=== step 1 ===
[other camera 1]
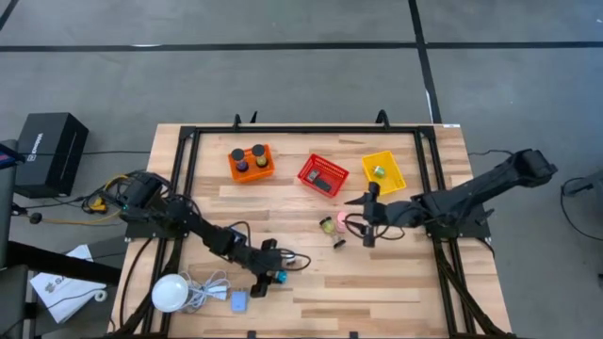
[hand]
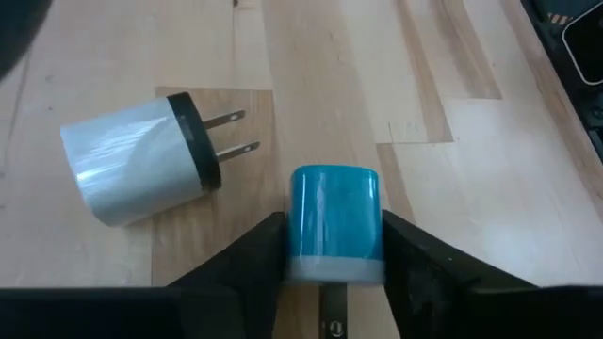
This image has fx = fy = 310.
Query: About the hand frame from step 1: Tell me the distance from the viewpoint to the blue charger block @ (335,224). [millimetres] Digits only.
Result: 85
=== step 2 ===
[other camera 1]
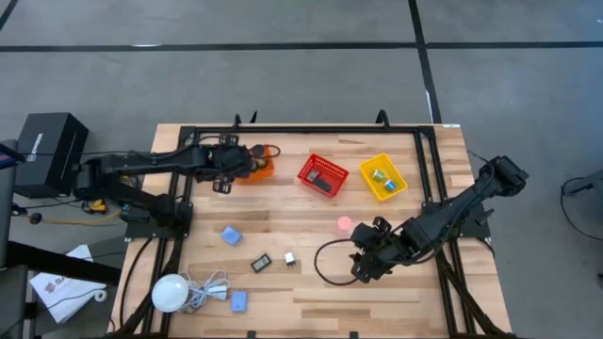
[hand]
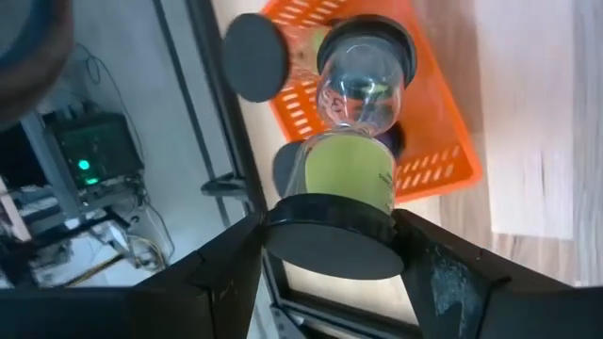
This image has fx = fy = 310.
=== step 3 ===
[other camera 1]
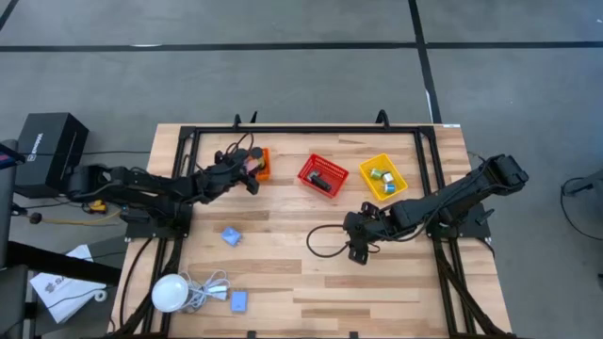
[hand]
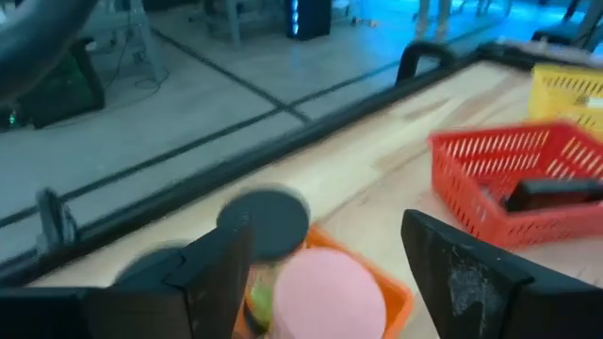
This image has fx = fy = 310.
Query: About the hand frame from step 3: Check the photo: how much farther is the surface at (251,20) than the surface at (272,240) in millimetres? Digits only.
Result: 3336
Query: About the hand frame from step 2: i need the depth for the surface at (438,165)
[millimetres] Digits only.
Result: 184
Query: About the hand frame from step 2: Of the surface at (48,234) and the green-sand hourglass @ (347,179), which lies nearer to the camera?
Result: green-sand hourglass @ (347,179)
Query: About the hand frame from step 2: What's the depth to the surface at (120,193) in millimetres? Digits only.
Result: 2645
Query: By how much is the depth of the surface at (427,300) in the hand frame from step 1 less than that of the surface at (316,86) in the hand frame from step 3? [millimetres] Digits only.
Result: 2423
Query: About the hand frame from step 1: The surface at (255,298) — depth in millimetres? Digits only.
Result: 65
